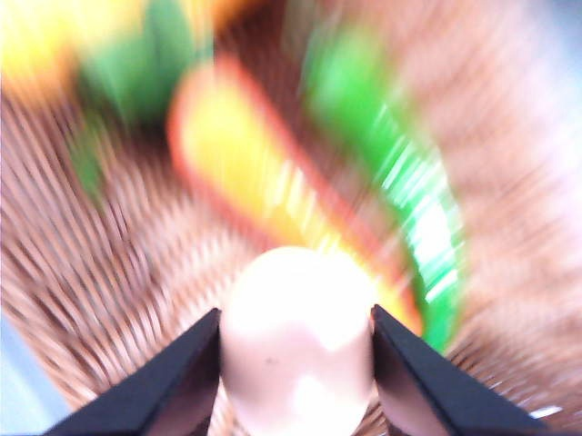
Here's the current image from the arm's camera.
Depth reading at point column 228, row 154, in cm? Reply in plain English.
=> Point column 228, row 154 is at a depth of 16.9 centimeters.
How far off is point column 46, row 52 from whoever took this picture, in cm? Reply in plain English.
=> Point column 46, row 52 is at a depth of 14.4 centimeters.
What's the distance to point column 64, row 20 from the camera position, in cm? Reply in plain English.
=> The image puts point column 64, row 20 at a depth of 13.9 centimeters.
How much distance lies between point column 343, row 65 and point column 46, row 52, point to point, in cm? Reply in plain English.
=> The distance of point column 343, row 65 from point column 46, row 52 is about 11.5 centimeters.
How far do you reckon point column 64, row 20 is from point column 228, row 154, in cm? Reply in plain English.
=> A straight line from point column 64, row 20 to point column 228, row 154 would be 7.1 centimeters long.
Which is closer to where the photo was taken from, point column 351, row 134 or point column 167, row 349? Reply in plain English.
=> Comparing point column 351, row 134 and point column 167, row 349, the smaller distance from the camera belongs to point column 167, row 349.
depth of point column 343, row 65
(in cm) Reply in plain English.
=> The distance from the camera to point column 343, row 65 is 18.4 centimeters.
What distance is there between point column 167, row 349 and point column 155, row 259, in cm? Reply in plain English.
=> The distance of point column 167, row 349 from point column 155, row 259 is about 11.6 centimeters.
